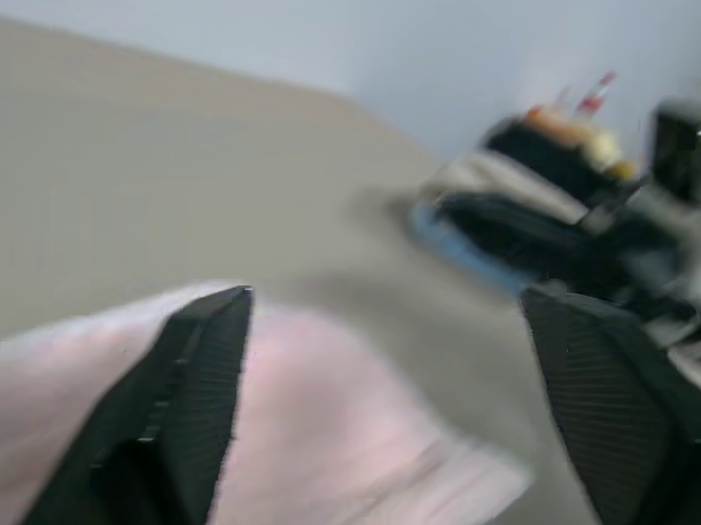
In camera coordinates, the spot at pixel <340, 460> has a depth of 19 centimeters.
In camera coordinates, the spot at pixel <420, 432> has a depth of 23 centimeters.
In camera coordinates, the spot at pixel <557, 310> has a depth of 9 centimeters.
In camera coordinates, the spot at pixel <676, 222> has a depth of 21 centimeters.
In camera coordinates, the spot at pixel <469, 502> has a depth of 21 centimeters.
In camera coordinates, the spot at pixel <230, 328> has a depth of 9 centimeters.
